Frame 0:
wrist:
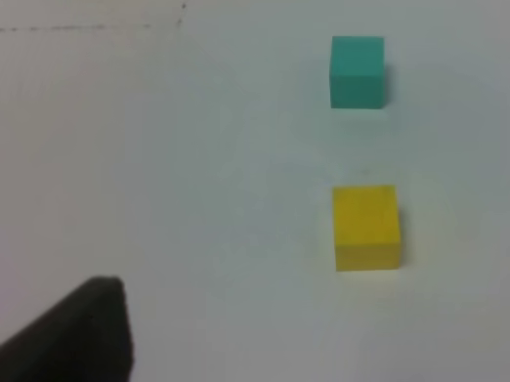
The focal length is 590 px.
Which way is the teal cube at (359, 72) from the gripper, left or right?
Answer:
Right
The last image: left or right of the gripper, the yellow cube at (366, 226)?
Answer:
Right
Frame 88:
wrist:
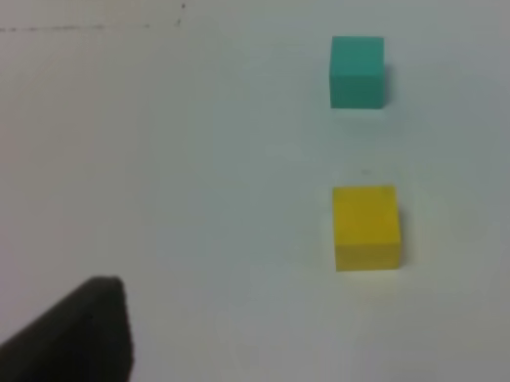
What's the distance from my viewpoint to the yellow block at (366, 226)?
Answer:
35.5cm
